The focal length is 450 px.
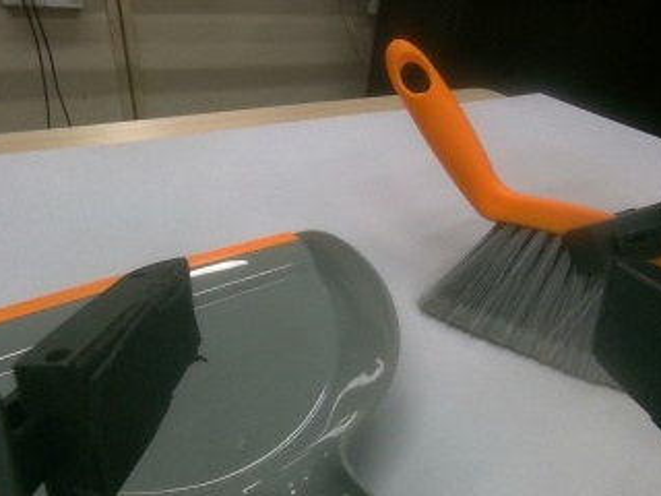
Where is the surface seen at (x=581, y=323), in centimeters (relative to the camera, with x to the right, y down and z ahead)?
(12.5, 3.8, 21.7)

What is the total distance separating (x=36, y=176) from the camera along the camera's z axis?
31.0 centimetres

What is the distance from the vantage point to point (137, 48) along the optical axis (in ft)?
4.26

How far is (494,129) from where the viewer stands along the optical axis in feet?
1.64

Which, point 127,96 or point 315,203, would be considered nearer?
point 315,203

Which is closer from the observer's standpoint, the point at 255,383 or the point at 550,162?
the point at 255,383

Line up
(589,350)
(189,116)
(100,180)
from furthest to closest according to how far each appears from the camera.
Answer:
(189,116), (100,180), (589,350)

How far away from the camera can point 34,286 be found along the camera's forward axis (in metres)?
0.23

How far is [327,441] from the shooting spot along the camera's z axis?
171 mm

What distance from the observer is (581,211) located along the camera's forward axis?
0.700 feet

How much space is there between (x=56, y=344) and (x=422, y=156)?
1.254ft

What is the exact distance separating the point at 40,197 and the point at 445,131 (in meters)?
0.25

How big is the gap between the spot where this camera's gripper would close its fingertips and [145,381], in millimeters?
62

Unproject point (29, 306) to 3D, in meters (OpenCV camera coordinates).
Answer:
(-0.136, 0.027, 0.208)

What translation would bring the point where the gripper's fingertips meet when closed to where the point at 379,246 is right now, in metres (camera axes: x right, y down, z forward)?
(0.017, -0.008, 0.171)

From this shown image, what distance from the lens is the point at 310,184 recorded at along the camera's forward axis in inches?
13.51

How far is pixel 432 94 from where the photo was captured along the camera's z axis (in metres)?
0.23

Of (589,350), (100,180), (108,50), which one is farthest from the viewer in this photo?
(108,50)

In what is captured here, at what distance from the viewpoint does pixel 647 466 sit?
0.575 feet

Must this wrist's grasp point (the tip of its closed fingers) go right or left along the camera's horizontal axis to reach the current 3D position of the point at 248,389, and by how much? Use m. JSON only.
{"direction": "left", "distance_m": 0.048}

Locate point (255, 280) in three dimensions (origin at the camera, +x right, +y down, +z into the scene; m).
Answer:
(-0.040, 0.017, 0.241)

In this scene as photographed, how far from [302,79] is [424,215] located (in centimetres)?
143.2

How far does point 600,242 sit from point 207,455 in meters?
0.19

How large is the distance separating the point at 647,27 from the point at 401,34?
0.79 m

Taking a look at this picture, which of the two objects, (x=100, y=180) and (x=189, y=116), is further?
(x=189, y=116)

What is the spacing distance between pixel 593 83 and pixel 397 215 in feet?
3.06

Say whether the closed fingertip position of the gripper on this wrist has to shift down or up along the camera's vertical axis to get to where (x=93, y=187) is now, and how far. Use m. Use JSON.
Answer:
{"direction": "up", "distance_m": 0.049}
